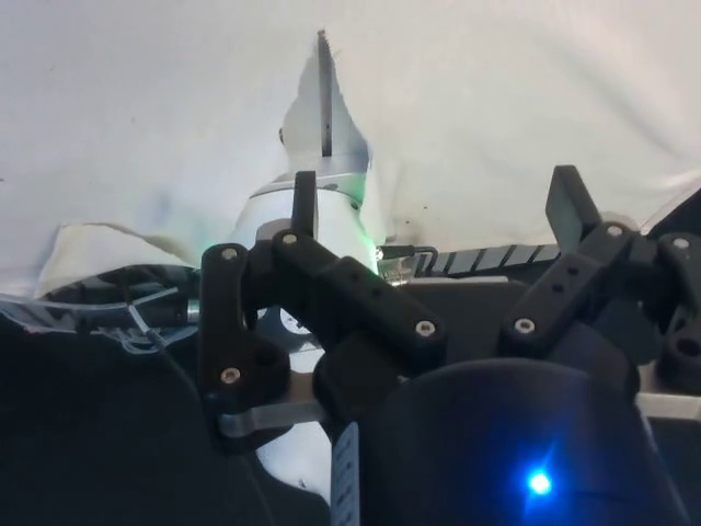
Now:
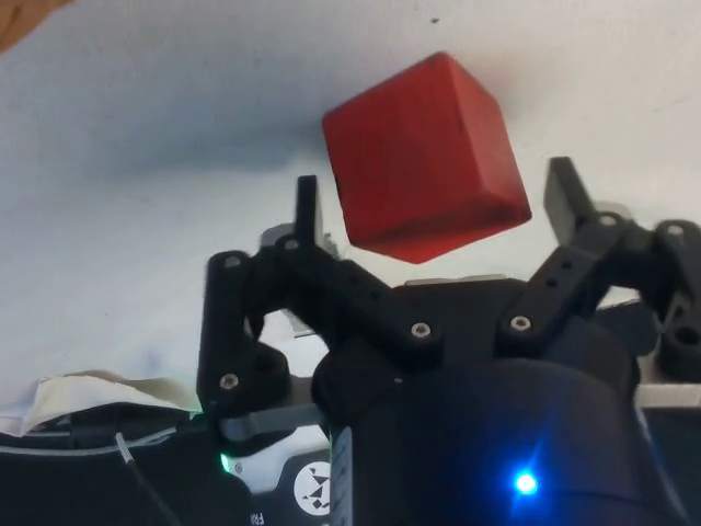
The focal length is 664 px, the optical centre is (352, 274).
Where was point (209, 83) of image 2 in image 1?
out of view
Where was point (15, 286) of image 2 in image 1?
[68, 49]
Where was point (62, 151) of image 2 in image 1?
out of view
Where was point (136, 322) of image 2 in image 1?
[156, 143]
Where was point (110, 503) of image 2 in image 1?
[105, 408]
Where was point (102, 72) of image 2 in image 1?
out of view
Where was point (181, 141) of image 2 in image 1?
out of view
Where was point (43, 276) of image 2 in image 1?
[92, 39]
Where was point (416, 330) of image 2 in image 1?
moved
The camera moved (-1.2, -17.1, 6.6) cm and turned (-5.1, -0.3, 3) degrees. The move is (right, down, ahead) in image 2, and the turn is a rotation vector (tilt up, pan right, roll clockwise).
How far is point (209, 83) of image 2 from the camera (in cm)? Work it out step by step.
Same point in image 1: out of view, so can't triangulate
Estimated depth ≈ 20.5 cm
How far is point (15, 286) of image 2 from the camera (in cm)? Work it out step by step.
Same point in image 1: (68, 49)
Lens distortion: small
Corrected for the turn = (68, 49) rotated by (5.1, 0.3, -3) degrees = (49, -3)
Disparity in y = -3 − 286 = -289 px
Pixels from centre = -3 − 274 = -277 px
Depth = (focal length × move down − pixels from centre × move ahead) / disparity = (664 × (-17.1) − (-277) × 6.6) / (-289) = (-11354.4 − (-1828.2)) / (-289) = -9526.2 / (-289) = 33.0 cm
